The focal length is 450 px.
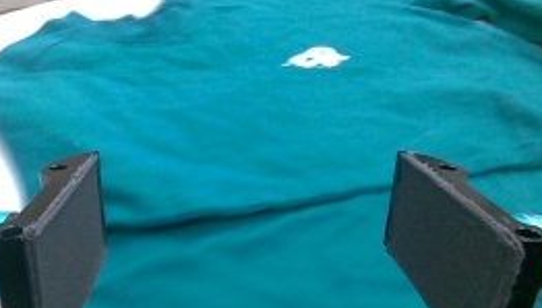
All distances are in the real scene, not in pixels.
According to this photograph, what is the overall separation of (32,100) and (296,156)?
155 millimetres

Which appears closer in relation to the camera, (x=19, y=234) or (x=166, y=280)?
(x=19, y=234)

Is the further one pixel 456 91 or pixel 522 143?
pixel 456 91

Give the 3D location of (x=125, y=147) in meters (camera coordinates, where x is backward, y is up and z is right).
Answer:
(-0.232, 0.003, -0.078)

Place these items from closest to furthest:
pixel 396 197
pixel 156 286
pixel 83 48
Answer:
pixel 396 197, pixel 156 286, pixel 83 48

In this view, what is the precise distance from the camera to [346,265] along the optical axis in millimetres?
206

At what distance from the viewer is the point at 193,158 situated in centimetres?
24.0

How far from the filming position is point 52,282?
7.2 centimetres

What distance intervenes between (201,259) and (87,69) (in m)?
0.18

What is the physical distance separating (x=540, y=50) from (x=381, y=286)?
0.27 metres

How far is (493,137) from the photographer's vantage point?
287 mm

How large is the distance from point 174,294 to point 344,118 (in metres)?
0.16

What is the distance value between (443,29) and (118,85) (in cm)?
25.8

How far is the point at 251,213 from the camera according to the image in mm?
218

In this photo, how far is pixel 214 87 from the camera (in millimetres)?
296

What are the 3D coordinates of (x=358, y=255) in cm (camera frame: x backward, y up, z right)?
(-21.1, -4.7, 3.9)

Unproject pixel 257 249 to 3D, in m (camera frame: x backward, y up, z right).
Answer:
(-0.204, -0.044, -0.007)

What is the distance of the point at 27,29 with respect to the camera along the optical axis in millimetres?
354

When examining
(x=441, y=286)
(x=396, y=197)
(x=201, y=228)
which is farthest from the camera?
(x=201, y=228)

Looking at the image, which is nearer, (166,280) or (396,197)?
(396,197)

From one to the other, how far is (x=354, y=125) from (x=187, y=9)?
0.18 metres

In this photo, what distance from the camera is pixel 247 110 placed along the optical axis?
0.918ft

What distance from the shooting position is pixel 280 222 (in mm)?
218
